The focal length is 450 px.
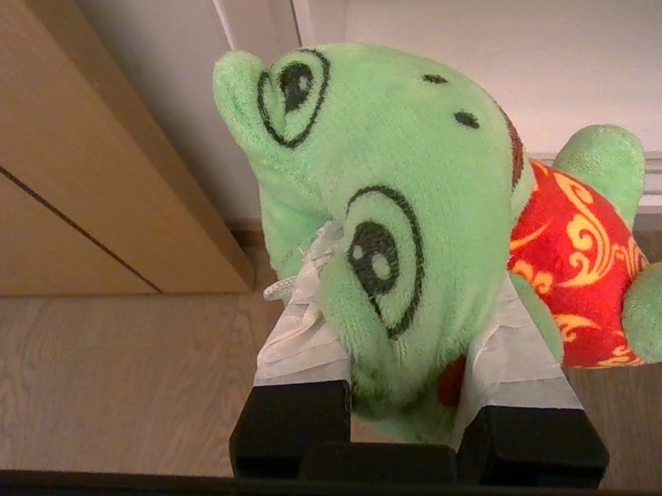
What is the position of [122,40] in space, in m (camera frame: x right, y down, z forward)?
(-0.199, -0.199, 0.439)

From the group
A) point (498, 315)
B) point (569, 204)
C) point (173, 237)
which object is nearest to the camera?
point (498, 315)

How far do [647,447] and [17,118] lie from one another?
823 mm

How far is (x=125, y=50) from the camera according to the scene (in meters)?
0.450

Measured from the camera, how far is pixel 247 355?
27.99 inches

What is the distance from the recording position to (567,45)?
820mm

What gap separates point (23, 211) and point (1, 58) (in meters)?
0.252

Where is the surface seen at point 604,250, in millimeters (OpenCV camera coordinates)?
(87, 1, 137)

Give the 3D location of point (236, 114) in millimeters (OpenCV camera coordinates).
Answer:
(-24, -34, 117)

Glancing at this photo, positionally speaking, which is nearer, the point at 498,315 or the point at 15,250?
the point at 498,315

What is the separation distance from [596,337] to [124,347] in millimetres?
751

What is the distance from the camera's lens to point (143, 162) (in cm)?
43.3

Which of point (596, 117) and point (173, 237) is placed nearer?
point (173, 237)

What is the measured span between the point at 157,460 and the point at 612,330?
0.693 metres

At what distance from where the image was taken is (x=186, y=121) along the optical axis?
0.538 m

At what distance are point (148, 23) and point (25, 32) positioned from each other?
134 millimetres

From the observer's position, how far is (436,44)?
855mm

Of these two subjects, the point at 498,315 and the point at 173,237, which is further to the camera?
the point at 173,237

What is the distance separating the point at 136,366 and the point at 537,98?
0.816m

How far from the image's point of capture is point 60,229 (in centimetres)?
56.5

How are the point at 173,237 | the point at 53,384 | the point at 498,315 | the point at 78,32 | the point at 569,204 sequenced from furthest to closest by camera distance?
the point at 53,384 > the point at 173,237 > the point at 78,32 > the point at 569,204 > the point at 498,315

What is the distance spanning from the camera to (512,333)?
9.5 centimetres

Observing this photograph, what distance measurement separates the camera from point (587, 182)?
0.519ft
